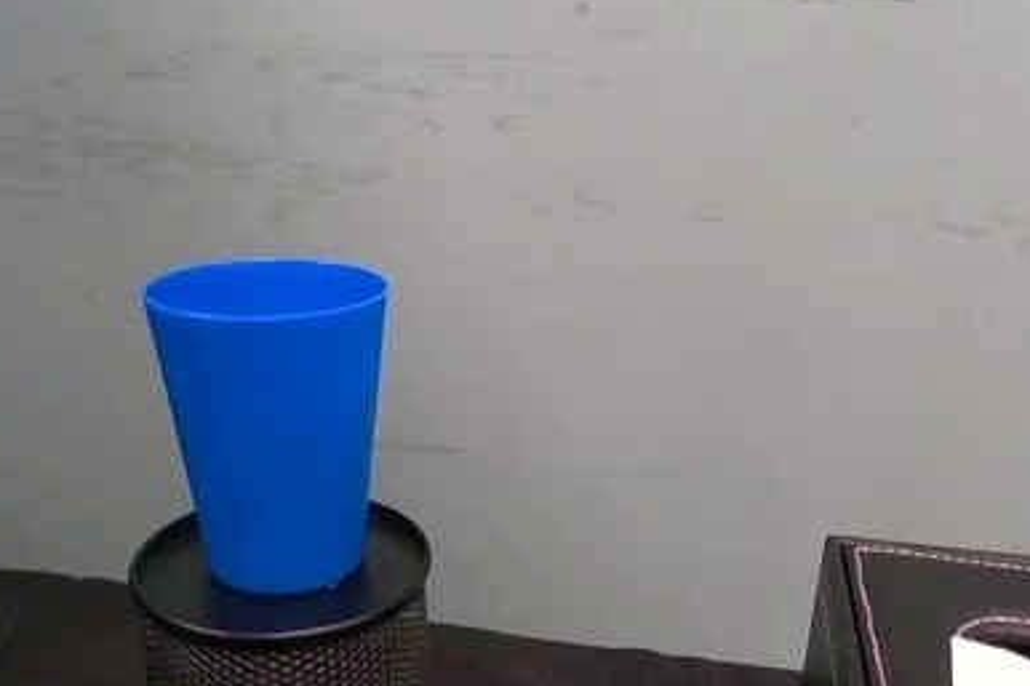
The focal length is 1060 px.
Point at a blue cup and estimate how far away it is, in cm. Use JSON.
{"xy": [268, 348], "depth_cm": 25.3}
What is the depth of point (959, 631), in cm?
29.2
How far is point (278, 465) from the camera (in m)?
0.269
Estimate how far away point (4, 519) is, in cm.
81.9
